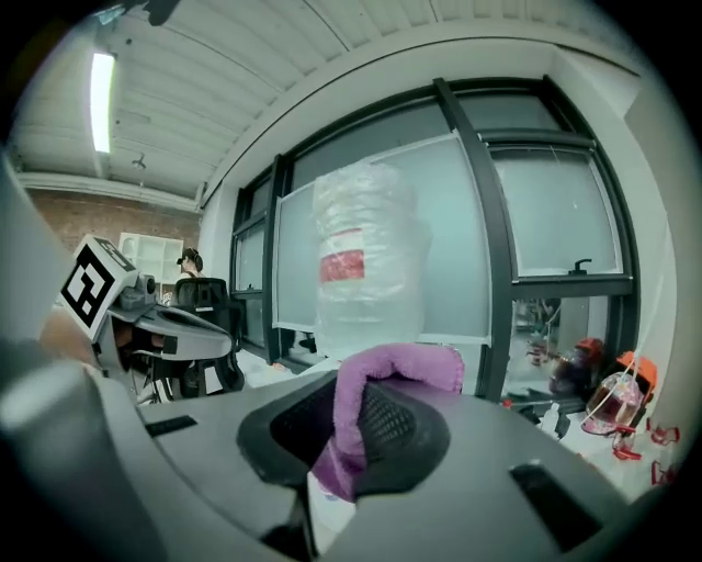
[request] i need the depth for the point at (287, 277)
[reply] 4 feet
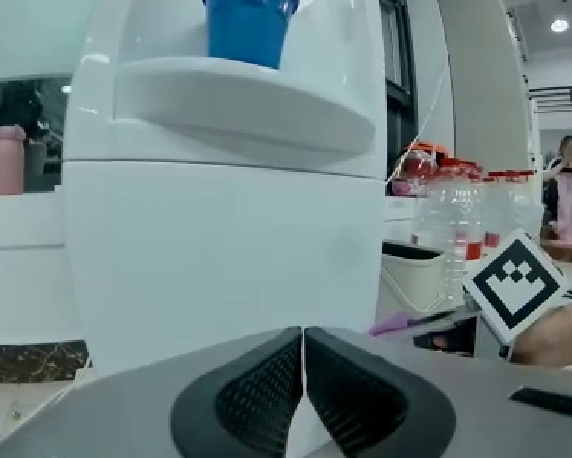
[request] i need the depth for the point at (425, 17)
[reply] 3 feet
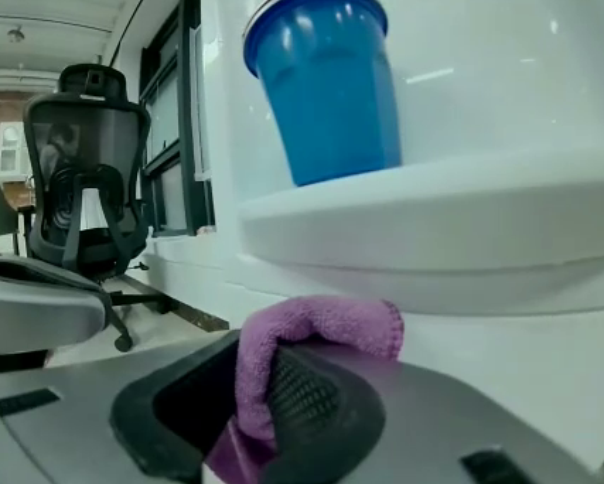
[request] i need the depth for the point at (201, 212)
[reply] 4 feet
